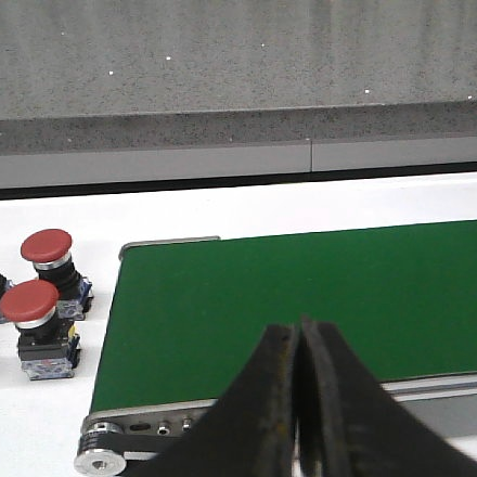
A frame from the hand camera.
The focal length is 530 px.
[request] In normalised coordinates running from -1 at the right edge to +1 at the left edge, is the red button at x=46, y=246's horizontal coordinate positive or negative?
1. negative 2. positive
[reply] 2.
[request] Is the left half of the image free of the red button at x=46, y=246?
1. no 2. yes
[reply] 1.
